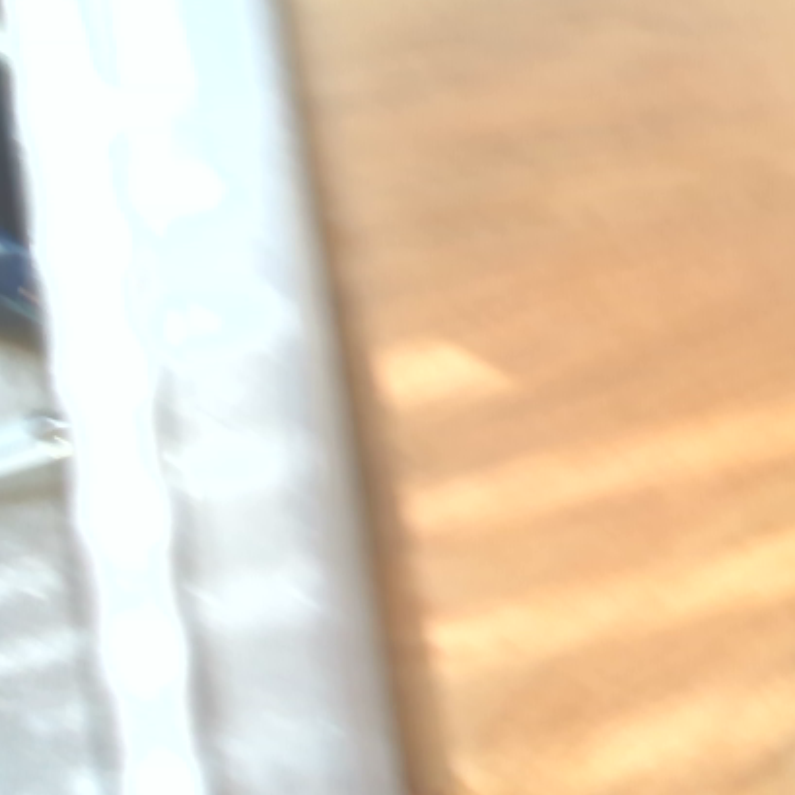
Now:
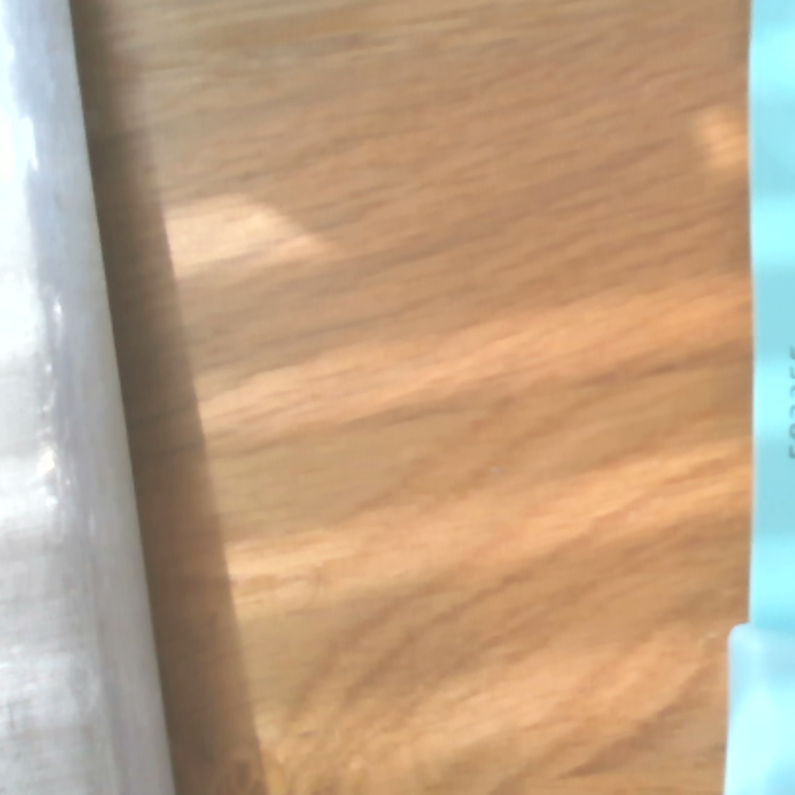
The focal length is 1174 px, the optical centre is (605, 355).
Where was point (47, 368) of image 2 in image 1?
[304, 497]
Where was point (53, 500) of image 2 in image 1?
[317, 605]
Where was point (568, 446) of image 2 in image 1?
[713, 537]
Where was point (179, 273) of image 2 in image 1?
[391, 405]
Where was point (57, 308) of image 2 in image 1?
[308, 446]
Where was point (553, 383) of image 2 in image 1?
[698, 486]
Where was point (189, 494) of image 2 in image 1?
[409, 589]
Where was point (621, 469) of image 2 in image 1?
[756, 555]
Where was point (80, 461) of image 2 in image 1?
[335, 572]
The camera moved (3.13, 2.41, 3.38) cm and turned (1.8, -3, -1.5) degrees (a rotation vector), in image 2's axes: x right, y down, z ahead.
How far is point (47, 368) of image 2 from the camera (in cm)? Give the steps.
Match in image 1: (304, 497)
Lens distortion: small
Corrected for the turn = (304, 497) rotated by (-1.8, 3, 1.5) degrees = (364, 526)
Disparity in x = 364 - 47 = 317 px
Pixels from centre = 364 - 605 = -241 px
Depth = (focal length × move right - pixels from centre × move ahead) / disparity = (1174 × 3.13 - (-241) × 3.38) / 317 = (3674.62 - (-814.58)) / 317 = 4489.2 / 317 = 14.2 cm
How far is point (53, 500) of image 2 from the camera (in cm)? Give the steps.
Match in image 1: (317, 605)
Lens distortion: small
Corrected for the turn = (317, 605) rotated by (-1.8, 3, 1.5) degrees = (373, 634)
Disparity in x = 373 - 53 = 320 px
Pixels from centre = 373 - 605 = -232 px
Depth = (focal length × move right - pixels from centre × move ahead) / disparity = (1174 × 3.13 - (-232) × 3.38) / 320 = (3674.62 - (-784.16)) / 320 = 4458.78 / 320 = 13.9 cm
